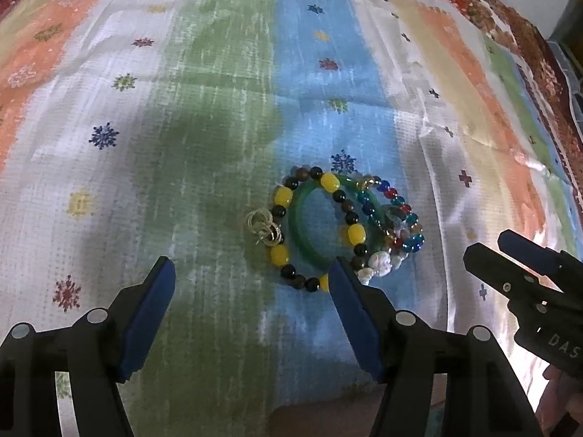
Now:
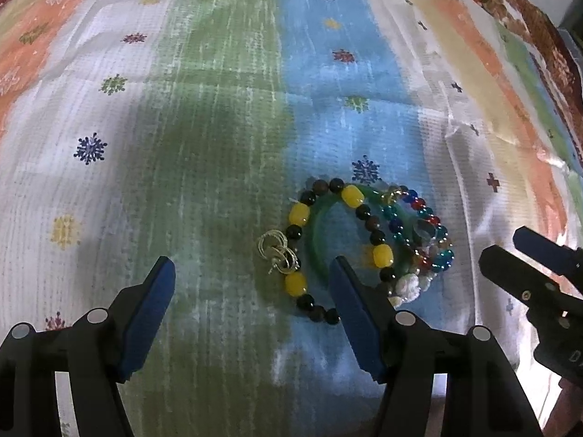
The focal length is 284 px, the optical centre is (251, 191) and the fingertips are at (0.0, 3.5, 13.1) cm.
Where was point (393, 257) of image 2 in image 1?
[365, 235]
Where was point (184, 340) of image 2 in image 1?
[181, 300]
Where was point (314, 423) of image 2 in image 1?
[297, 385]
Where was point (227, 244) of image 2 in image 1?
[221, 219]
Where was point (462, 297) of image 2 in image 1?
[434, 278]
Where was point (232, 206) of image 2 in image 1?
[226, 187]
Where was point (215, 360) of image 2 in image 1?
[208, 318]
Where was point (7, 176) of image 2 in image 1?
[25, 157]
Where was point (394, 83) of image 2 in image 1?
[374, 88]
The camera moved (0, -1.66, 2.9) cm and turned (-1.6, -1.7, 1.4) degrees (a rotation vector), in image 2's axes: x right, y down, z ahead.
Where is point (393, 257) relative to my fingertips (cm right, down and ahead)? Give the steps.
Same point in image 1: (365, 235)
Lens distortion: too large to triangulate
Depth ≈ 15.9 cm
Right of the camera ≈ 8.9 cm
Down from the camera ≈ 4.1 cm
From the fingertips = (right, down, depth) - fingertips = (8.9, 4.1, 15.9) - (0.0, 3.5, 13.1) = (8.9, 0.6, 2.8) cm
Would closing now pinch that exact spot? no
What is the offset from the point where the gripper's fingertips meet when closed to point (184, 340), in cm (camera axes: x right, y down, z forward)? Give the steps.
Same point in image 1: (181, 300)
Lens distortion: too large to triangulate
Depth ≈ 12.9 cm
Right of the camera ≈ -3.5 cm
Down from the camera ≈ 7.7 cm
From the fingertips = (right, down, depth) - fingertips = (-3.5, 7.7, 12.9) - (0.0, 3.5, 13.1) = (-3.5, 4.2, -0.2) cm
Would closing now pinch that exact spot? no
